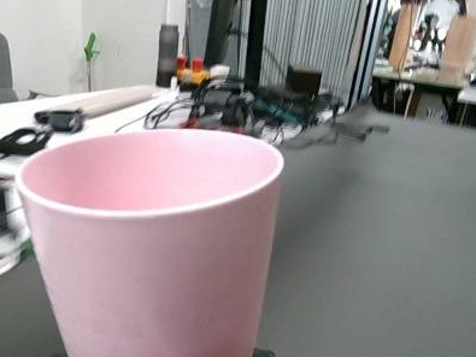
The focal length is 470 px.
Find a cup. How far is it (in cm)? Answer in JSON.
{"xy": [151, 222], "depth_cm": 8.8}
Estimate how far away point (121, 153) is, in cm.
14.7
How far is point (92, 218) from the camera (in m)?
0.088
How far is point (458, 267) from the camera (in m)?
0.533
